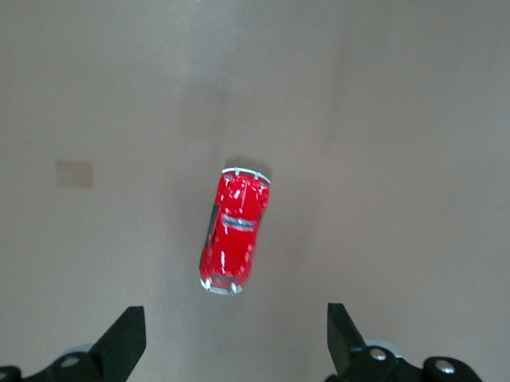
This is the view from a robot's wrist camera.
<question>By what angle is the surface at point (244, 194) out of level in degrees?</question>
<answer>13</answer>
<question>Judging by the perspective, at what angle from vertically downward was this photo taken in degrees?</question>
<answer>13</answer>
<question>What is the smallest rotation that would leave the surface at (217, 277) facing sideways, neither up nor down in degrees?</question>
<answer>55</answer>
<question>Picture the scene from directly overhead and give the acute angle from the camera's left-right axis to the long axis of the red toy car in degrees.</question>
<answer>75</answer>
